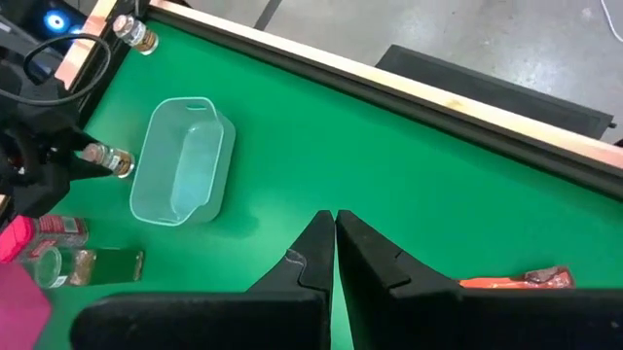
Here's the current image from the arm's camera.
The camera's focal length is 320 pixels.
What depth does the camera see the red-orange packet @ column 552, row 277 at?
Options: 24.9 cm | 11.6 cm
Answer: 24.9 cm
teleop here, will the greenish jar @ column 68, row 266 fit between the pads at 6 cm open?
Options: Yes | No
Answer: Yes
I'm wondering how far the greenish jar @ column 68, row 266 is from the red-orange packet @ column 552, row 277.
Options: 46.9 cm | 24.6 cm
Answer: 46.9 cm
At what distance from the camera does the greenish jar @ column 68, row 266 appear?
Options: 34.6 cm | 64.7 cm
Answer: 34.6 cm
